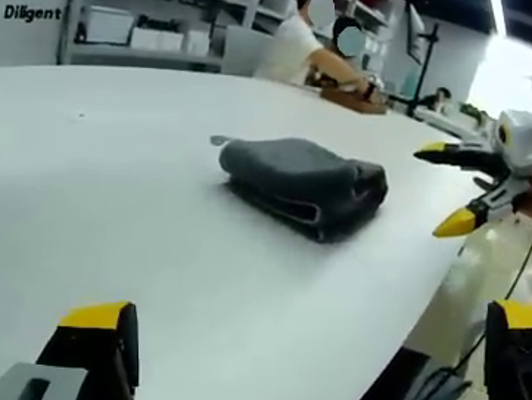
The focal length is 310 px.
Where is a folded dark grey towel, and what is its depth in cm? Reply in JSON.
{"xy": [302, 180], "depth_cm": 33.8}
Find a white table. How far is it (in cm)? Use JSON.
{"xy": [53, 200], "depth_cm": 24.9}
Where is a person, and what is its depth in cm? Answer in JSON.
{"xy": [302, 45], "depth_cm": 165.1}
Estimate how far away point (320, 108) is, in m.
1.22
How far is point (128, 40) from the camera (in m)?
2.01
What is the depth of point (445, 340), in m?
1.36
